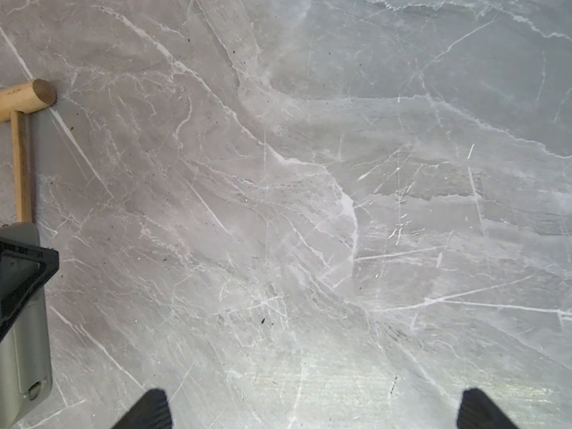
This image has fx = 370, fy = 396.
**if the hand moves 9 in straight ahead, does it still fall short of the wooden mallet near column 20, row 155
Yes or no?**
Yes

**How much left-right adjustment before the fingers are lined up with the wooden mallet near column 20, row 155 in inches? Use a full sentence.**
The lateral offset of the wooden mallet near column 20, row 155 from the gripper fingertips is 11.8 in left.

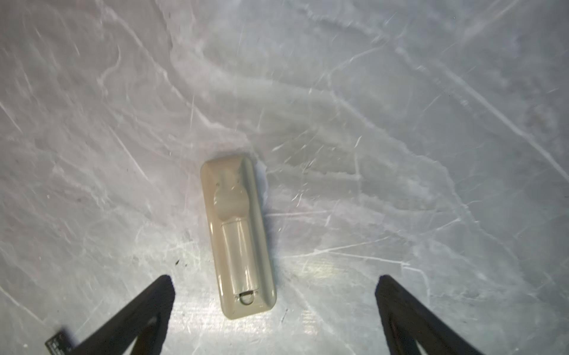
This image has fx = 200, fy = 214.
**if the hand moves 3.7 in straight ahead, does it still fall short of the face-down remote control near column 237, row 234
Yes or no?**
No

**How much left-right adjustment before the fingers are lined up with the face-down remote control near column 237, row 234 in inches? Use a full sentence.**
The lateral offset of the face-down remote control near column 237, row 234 from the gripper fingertips is 1.3 in left.

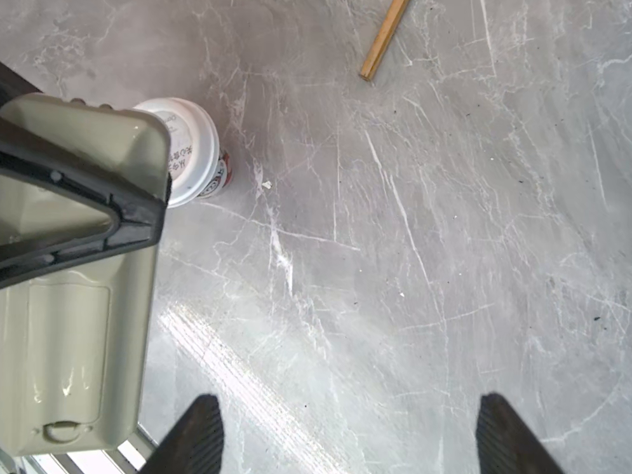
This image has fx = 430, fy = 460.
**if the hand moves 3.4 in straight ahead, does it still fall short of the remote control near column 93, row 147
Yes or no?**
No

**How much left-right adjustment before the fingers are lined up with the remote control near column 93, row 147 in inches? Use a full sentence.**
The lateral offset of the remote control near column 93, row 147 from the gripper fingertips is 3.2 in left.

